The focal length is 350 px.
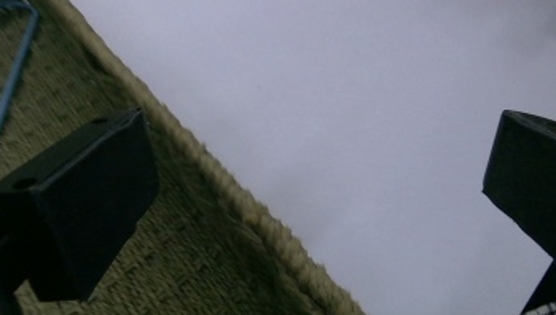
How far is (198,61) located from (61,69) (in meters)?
0.102

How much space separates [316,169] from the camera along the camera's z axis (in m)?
0.237

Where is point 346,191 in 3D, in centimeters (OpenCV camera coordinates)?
(4.6, 2.3, 22.9)

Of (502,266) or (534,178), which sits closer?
(534,178)

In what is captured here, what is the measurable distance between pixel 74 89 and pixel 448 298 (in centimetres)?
29.0

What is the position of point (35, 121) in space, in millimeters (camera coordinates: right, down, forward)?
(-166, -25, 248)

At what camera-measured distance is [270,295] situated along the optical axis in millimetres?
188

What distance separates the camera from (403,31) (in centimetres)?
32.5

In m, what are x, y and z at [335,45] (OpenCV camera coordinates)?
(0.052, -0.102, 0.309)

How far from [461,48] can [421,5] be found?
6.9cm

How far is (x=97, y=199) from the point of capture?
0.229 feet

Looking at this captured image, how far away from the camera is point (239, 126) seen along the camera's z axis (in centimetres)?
25.5

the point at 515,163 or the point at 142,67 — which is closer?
the point at 515,163

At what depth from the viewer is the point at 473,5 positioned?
35.5 centimetres

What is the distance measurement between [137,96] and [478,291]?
0.208 metres

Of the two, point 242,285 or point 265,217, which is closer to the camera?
point 265,217

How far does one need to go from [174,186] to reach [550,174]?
0.644ft

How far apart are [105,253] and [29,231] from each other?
1.6 cm

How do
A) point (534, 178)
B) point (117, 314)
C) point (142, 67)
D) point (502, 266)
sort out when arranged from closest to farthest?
1. point (534, 178)
2. point (117, 314)
3. point (502, 266)
4. point (142, 67)

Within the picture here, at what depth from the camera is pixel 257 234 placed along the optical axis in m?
0.089

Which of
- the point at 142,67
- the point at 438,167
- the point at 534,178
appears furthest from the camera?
the point at 142,67

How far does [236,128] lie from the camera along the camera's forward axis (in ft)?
0.834

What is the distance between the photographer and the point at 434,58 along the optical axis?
306 mm
